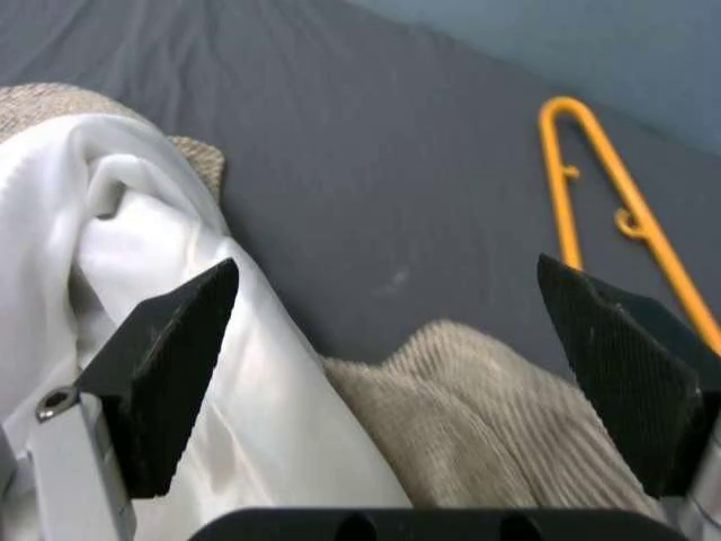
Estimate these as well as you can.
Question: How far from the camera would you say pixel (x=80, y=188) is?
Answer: About 19.9 cm.

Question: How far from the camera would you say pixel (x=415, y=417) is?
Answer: About 19.9 cm.

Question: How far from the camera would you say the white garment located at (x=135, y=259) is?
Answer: About 19.2 cm.

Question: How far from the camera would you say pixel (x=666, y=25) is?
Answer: About 33.2 cm.

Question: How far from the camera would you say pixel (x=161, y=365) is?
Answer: About 8.0 cm.

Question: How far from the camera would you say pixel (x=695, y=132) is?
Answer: About 36.3 cm.

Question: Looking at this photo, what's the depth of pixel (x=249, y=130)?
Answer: About 36.1 cm.

